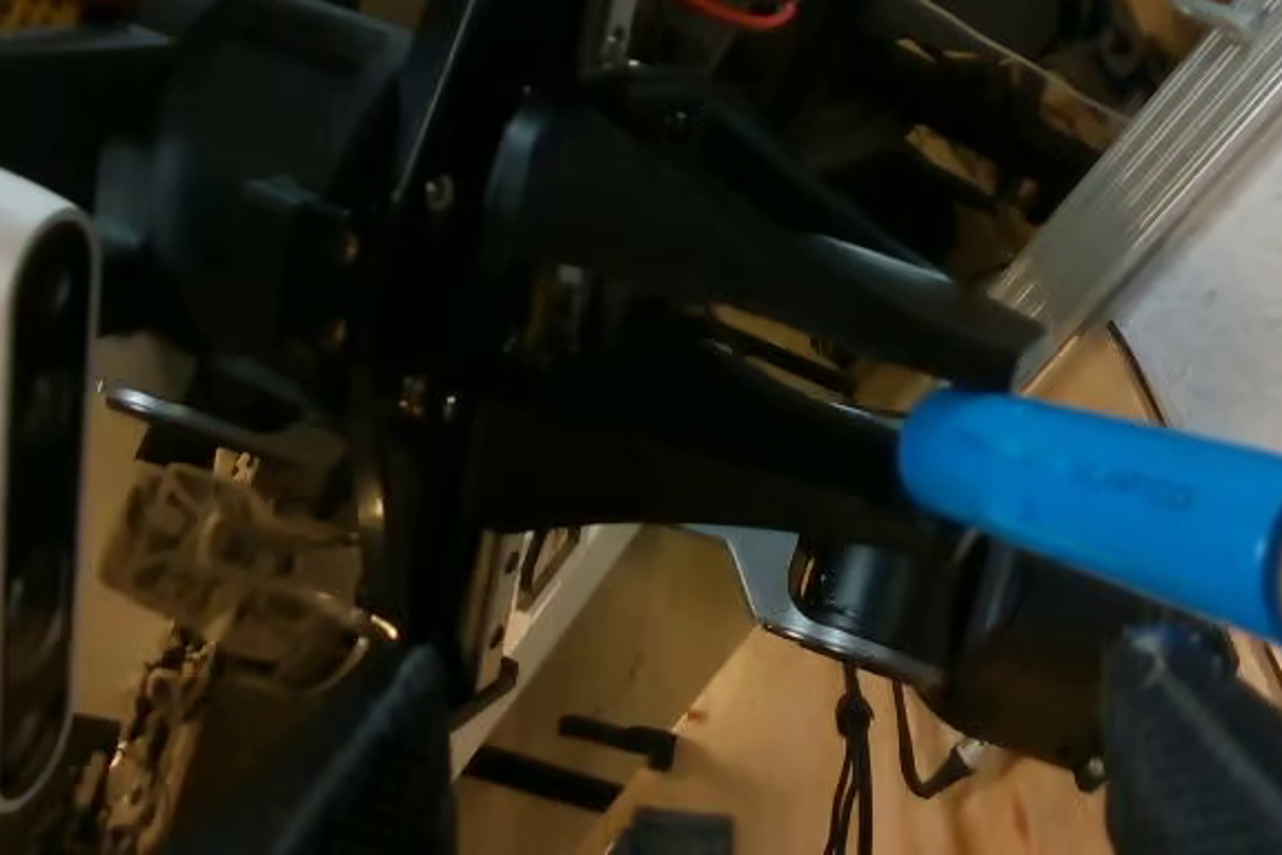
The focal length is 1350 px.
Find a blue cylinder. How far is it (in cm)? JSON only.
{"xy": [1271, 544], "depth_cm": 12.6}
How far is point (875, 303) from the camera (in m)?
0.179
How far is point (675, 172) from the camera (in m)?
0.184
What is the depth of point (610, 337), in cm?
20.7
